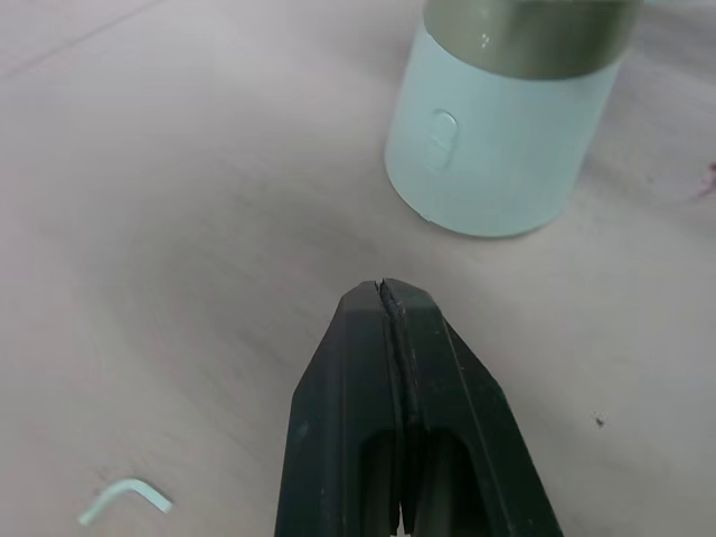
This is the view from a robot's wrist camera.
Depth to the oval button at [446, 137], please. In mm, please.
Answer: 147mm.
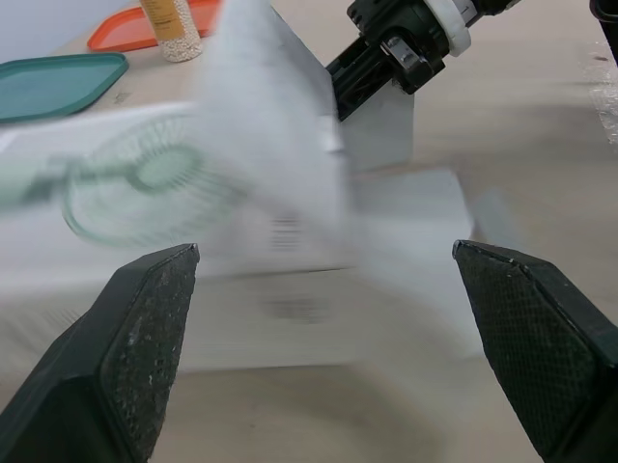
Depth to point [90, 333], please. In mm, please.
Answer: 60mm.
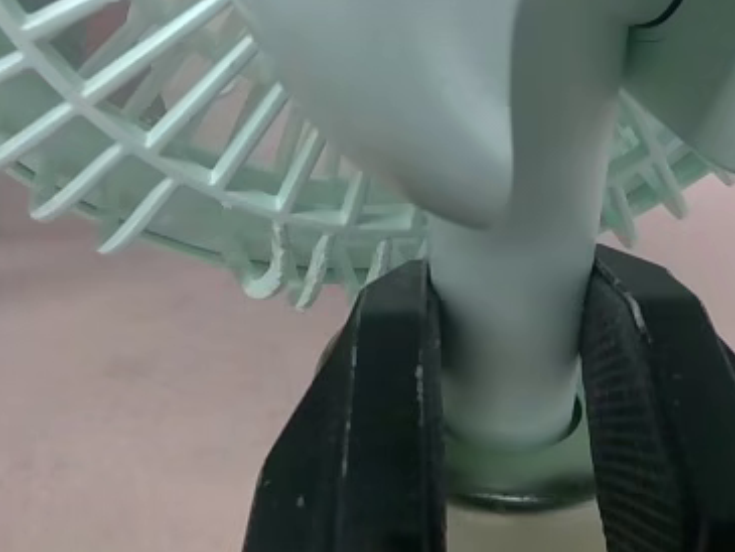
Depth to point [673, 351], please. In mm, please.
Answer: 66mm.
